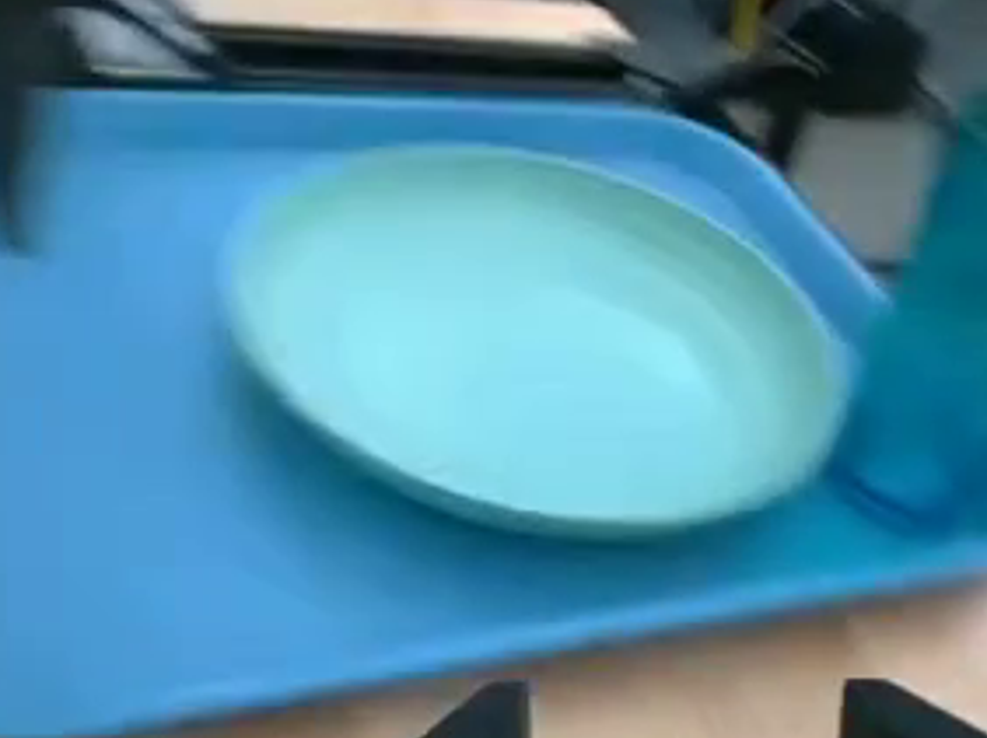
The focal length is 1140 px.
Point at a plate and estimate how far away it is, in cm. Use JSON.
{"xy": [509, 320], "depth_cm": 48.6}
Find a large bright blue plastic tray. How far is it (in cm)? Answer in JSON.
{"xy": [113, 564], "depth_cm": 34.9}
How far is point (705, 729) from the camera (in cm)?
36.0
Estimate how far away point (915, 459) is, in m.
0.44
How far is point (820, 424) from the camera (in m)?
0.45
